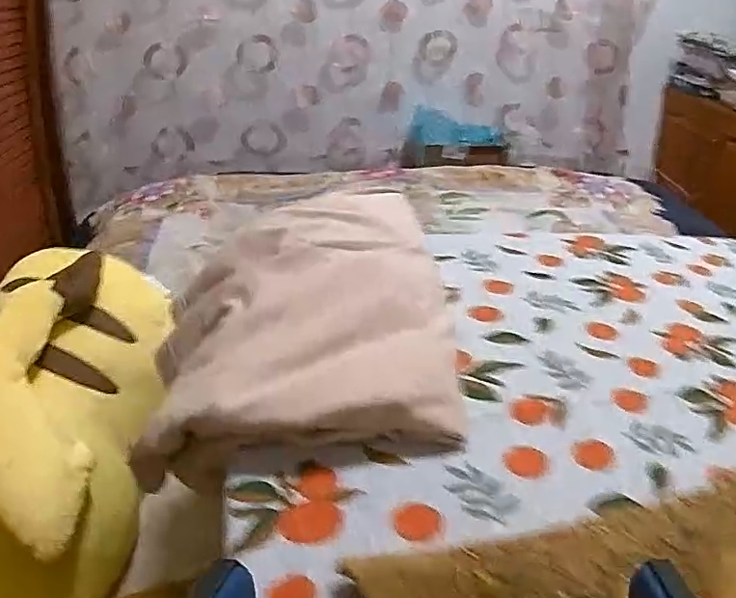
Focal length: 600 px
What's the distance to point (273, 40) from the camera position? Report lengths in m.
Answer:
2.0 m.
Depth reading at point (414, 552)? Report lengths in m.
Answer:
0.2 m.
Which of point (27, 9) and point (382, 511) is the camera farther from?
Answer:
Point (27, 9).
